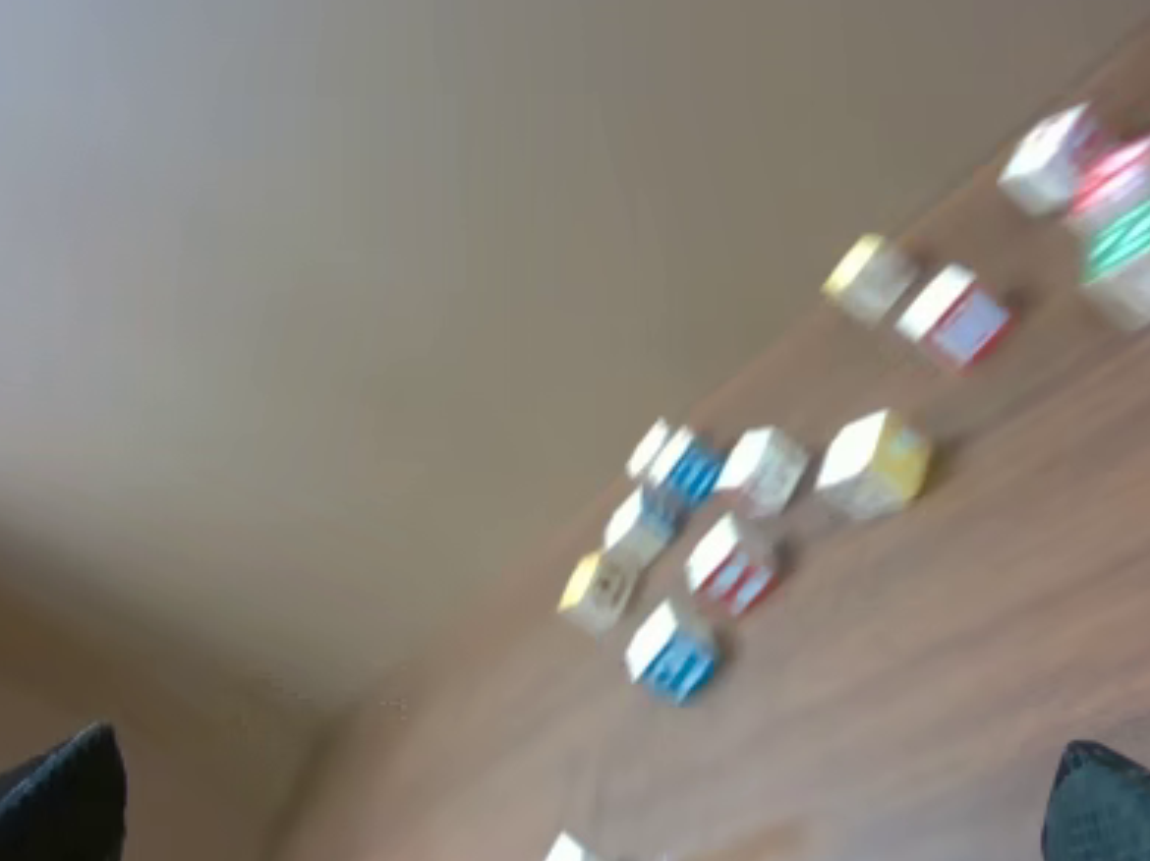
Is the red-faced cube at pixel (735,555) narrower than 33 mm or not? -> no
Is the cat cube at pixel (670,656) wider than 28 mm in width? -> yes
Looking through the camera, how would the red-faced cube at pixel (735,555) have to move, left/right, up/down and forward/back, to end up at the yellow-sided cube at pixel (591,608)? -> left: 70 mm, down: 50 mm, forward: 135 mm
